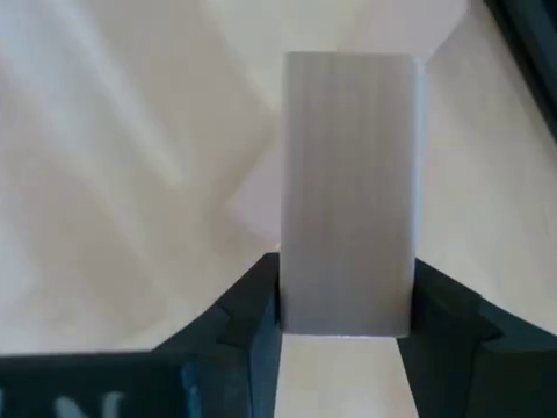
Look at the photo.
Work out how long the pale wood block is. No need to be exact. 6 centimetres.
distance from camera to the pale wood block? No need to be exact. 9 centimetres.
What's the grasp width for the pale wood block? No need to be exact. 3 centimetres.
